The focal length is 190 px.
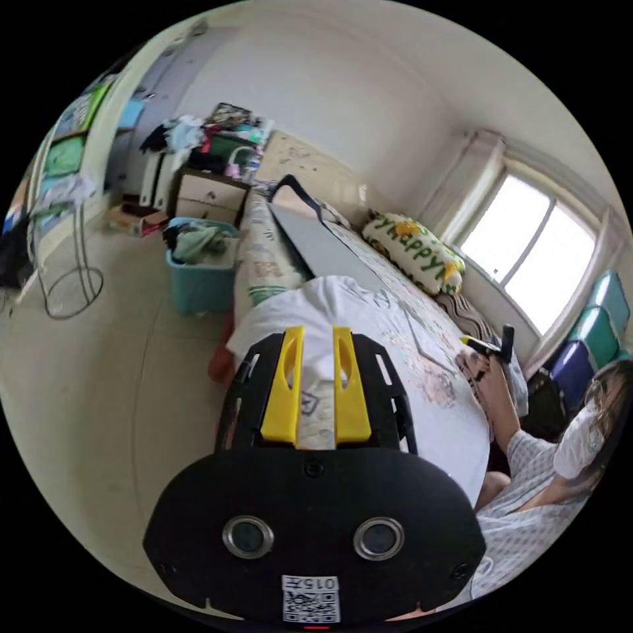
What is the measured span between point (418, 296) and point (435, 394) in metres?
1.043

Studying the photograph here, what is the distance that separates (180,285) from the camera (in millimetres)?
664

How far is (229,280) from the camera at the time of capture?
2.504ft

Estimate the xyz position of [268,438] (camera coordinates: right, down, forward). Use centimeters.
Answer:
(-1.9, 4.3, 6.0)

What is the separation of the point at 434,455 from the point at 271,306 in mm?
427

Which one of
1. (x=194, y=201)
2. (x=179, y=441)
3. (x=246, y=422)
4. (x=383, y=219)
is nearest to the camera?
(x=246, y=422)

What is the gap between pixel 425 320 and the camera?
2.866 ft

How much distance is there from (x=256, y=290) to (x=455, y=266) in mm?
1855

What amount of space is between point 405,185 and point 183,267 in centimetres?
304.0

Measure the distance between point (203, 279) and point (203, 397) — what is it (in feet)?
1.600

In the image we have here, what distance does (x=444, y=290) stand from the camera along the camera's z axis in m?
1.575

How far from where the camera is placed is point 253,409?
2.69 inches

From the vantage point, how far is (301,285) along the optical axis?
1.586 feet

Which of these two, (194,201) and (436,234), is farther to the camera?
(436,234)

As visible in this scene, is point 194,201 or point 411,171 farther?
point 411,171

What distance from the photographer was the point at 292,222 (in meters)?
0.944

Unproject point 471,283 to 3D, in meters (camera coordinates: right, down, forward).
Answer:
(1.762, -0.443, 1.673)

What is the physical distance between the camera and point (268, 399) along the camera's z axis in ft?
0.243

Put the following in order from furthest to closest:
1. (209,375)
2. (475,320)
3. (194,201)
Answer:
(475,320) → (194,201) → (209,375)

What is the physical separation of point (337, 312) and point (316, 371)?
184mm

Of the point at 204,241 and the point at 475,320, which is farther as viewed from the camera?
the point at 475,320

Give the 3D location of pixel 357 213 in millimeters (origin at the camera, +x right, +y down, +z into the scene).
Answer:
(528, -1479, 2231)

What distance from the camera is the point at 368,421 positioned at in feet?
0.211
